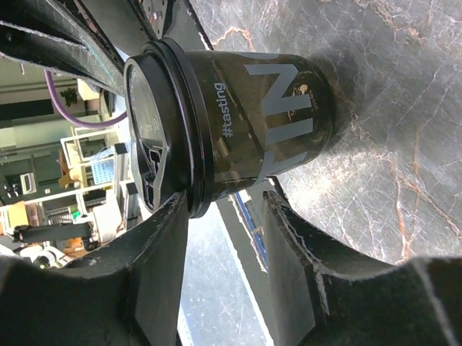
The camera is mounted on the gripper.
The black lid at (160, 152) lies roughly 34mm from the fingertips.
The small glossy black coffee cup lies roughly 38mm from the fingertips.
